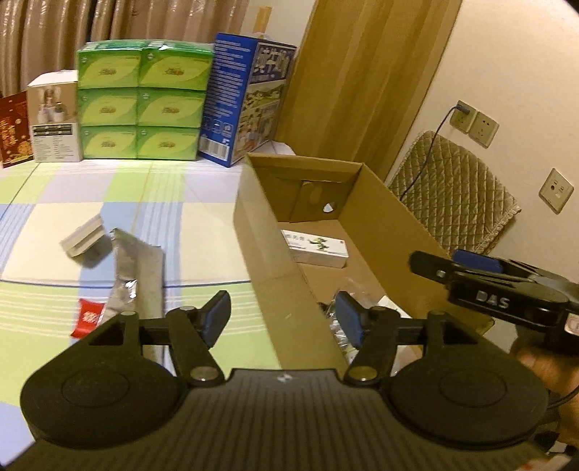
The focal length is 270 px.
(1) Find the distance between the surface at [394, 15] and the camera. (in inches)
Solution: 21.5
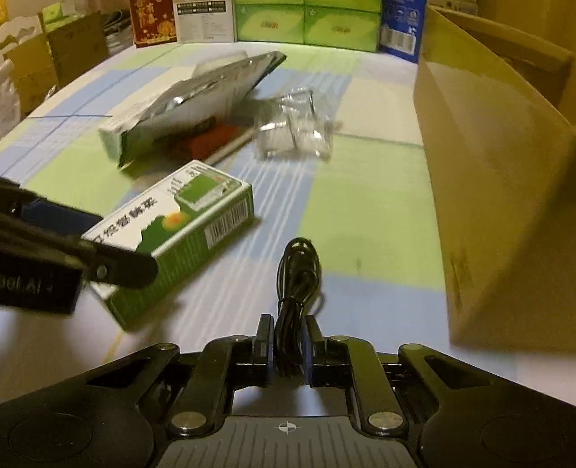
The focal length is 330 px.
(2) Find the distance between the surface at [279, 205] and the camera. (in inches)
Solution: 9.7
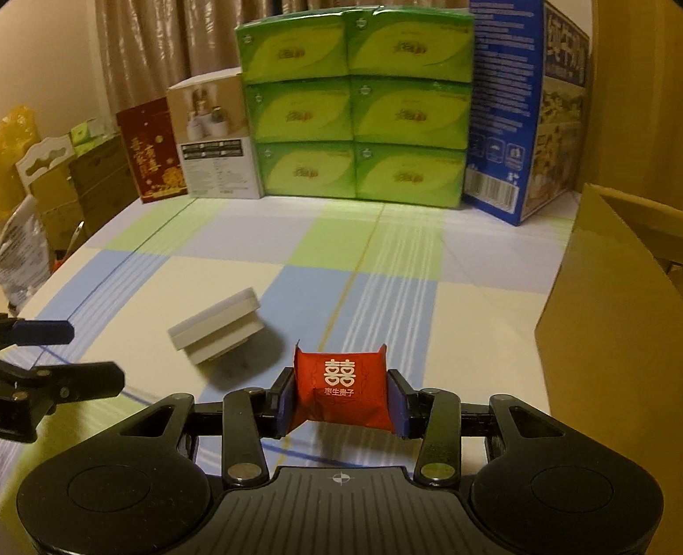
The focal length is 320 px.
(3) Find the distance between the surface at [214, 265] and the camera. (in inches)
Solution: 13.0
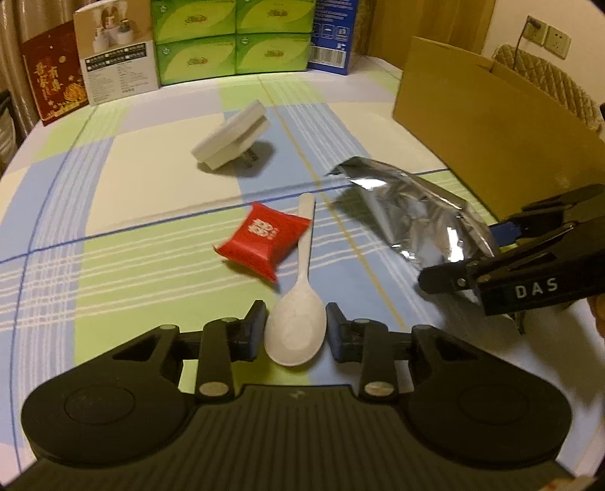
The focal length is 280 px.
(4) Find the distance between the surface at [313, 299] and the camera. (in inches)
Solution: 6.5
